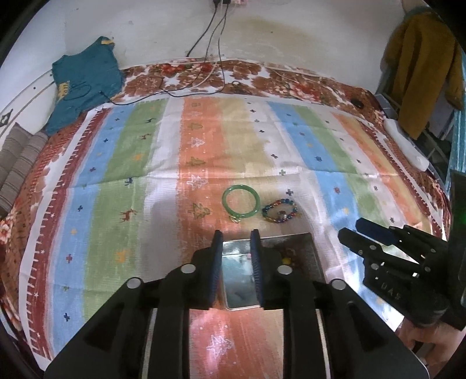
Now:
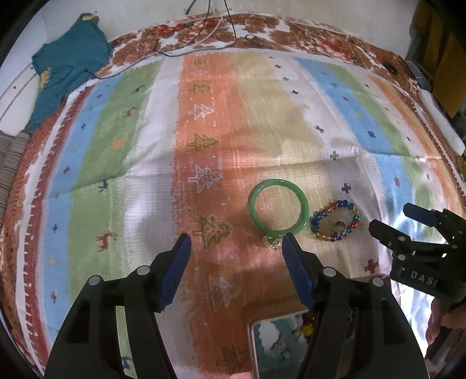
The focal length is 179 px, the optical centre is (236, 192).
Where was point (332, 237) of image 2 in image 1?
[276, 220]
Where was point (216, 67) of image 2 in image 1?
[207, 110]
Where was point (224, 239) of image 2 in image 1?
[206, 216]
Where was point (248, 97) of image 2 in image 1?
[227, 134]
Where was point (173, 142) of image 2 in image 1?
[177, 160]
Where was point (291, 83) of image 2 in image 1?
[260, 124]
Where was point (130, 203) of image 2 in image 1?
[149, 192]
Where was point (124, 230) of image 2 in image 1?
[143, 208]
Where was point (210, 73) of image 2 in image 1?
[203, 114]
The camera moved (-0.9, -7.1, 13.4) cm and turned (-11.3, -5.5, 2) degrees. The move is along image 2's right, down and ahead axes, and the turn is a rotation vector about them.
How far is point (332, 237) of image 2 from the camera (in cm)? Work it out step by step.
Same point in image 1: (276, 220)
Lens distortion: too large to triangulate
Depth ≈ 19.4 cm
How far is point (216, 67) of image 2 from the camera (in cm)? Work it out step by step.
Same point in image 1: (207, 110)
Lens distortion: too large to triangulate
Depth ≈ 34.2 cm
